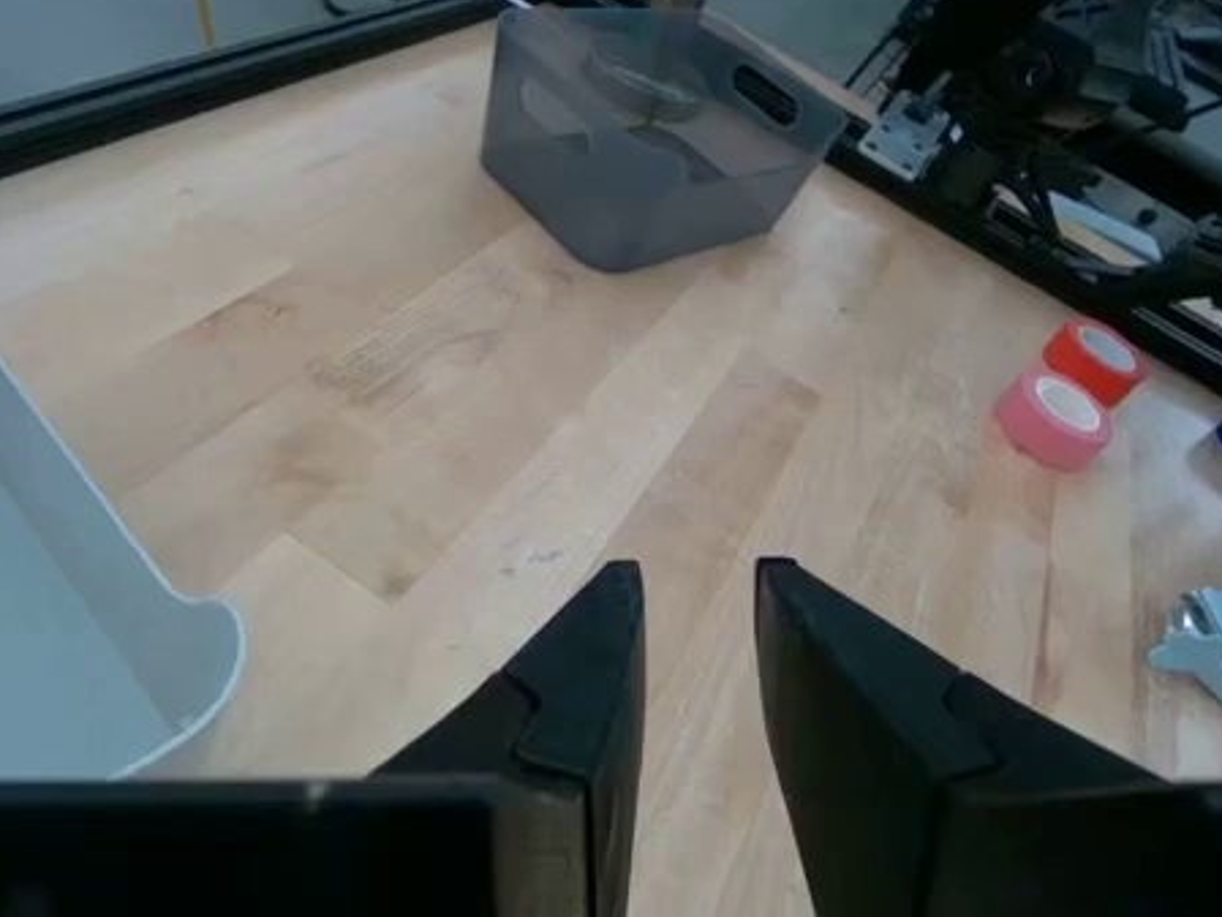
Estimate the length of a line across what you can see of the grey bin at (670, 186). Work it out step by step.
Actual size ≈ 20.7 cm
Edges: (486, 136), (826, 147)
Size in pixels = √((826 − 486)² + (147 − 136)²) = 340 px
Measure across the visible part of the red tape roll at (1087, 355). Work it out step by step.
Actual size ≈ 5.6 cm
Edges: (1058, 333), (1134, 386)
Size in pixels = √((1134 − 1058)² + (386 − 333)²) = 93 px
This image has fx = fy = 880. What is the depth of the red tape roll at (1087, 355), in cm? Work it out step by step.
Depth = focal length × actual size / size in pixels = 880 × 5.6 / 93 = 53.0 cm
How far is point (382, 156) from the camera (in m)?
0.48
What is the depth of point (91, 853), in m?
0.04
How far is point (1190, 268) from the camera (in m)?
0.61
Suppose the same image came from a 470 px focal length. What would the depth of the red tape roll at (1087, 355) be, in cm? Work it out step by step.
Depth = focal length × actual size / size in pixels = 470 × 5.6 / 93 = 28.3 cm
